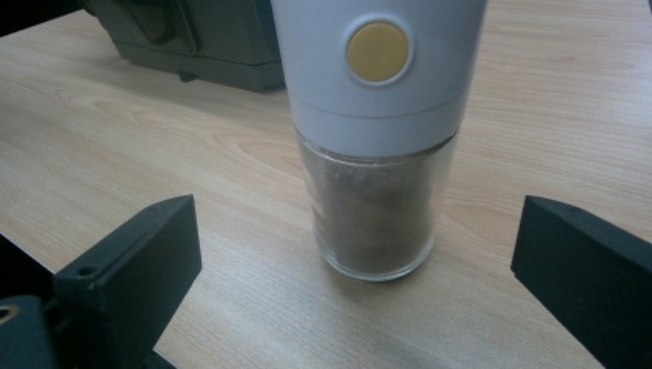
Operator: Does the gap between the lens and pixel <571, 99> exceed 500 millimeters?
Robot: No.
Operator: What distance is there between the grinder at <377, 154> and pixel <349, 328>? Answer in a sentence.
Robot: The Euclidean distance from the grinder at <377, 154> to pixel <349, 328> measures 78 millimeters.
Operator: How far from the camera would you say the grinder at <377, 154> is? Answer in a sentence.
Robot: The grinder at <377, 154> lies at roughly 89 millimeters from the camera.
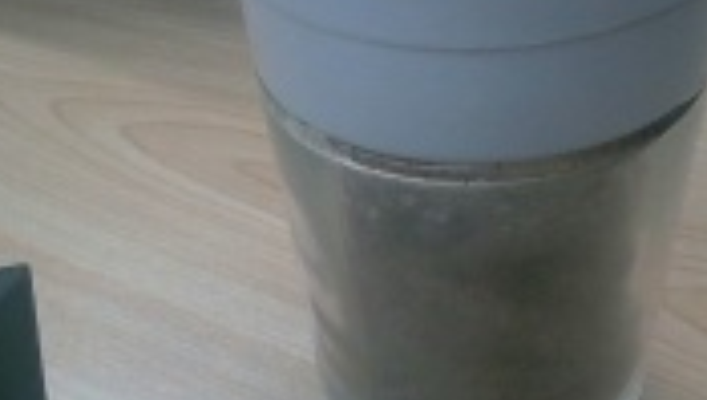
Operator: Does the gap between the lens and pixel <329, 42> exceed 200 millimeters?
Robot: No.
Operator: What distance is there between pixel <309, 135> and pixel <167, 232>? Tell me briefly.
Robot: The Euclidean distance from pixel <309, 135> to pixel <167, 232> measures 109 millimeters.
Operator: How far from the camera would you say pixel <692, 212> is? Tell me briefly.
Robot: Pixel <692, 212> lies at roughly 181 millimeters from the camera.
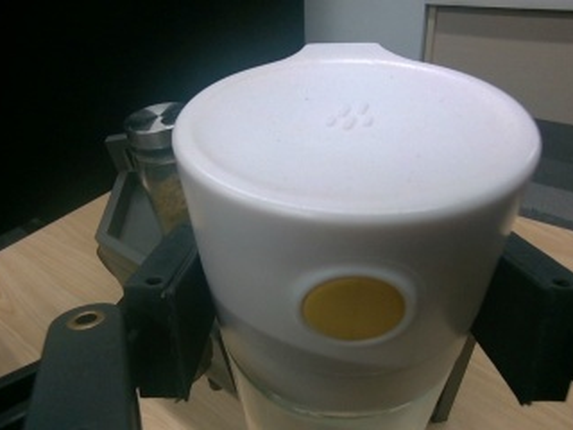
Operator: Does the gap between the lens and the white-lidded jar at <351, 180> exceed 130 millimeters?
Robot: No.
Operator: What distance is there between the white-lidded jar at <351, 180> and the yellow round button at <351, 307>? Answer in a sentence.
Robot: The Euclidean distance from the white-lidded jar at <351, 180> to the yellow round button at <351, 307> measures 19 millimeters.
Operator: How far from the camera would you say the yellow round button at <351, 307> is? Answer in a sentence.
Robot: The yellow round button at <351, 307> lies at roughly 57 millimeters from the camera.
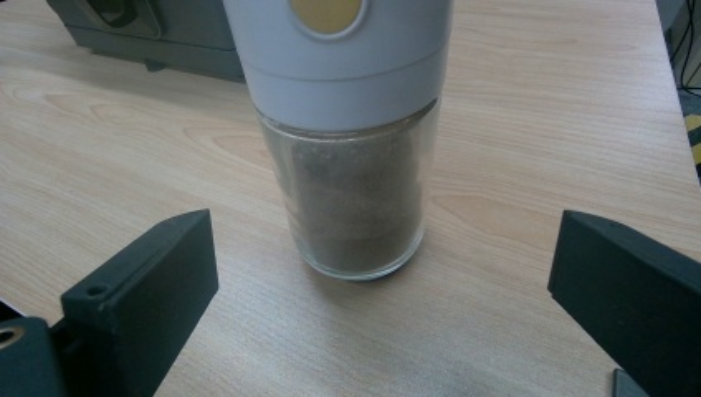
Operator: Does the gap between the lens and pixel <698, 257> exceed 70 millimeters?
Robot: Yes.
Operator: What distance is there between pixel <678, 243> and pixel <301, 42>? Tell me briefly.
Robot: The Euclidean distance from pixel <678, 243> to pixel <301, 42> measures 163 millimeters.
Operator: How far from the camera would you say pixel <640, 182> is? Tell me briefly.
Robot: Pixel <640, 182> lies at roughly 164 millimeters from the camera.
